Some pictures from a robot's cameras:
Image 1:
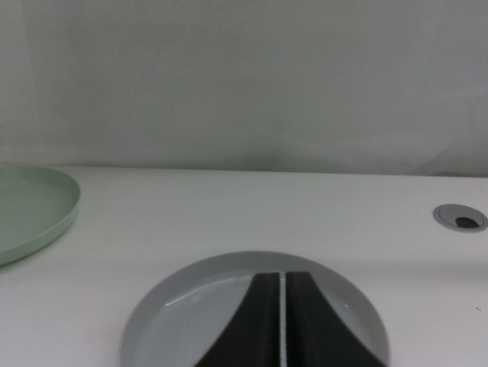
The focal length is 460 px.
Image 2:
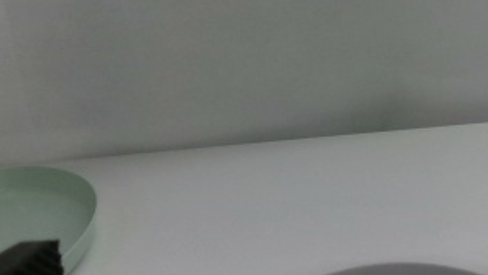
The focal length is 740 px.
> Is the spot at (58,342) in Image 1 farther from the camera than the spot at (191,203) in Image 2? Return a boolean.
false
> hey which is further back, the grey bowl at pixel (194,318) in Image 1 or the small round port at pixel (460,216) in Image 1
the small round port
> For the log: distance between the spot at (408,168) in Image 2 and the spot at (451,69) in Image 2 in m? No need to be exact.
0.11 m
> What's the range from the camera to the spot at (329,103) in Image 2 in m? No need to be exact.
0.62 m
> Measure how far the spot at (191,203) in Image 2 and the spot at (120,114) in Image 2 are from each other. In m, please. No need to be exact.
0.13 m
